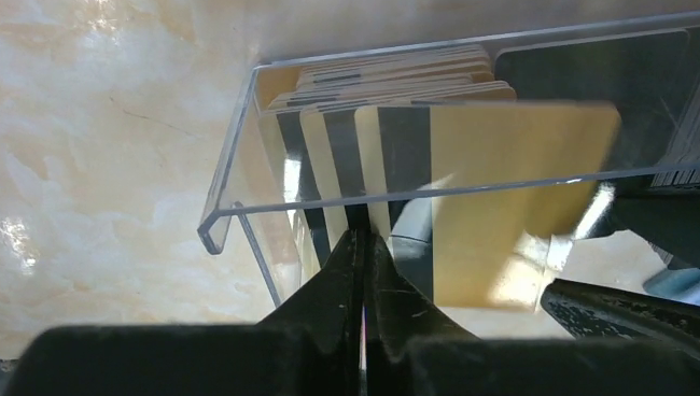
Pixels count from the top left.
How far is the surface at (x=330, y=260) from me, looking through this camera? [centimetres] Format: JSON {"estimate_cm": 11.6}
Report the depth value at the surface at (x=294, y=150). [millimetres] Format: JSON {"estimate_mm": 122}
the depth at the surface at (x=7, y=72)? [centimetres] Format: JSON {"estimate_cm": 13.5}
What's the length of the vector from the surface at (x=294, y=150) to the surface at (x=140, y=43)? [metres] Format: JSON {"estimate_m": 0.055}
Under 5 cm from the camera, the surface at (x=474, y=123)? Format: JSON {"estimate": false}
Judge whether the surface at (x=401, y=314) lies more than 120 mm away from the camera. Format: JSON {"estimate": false}
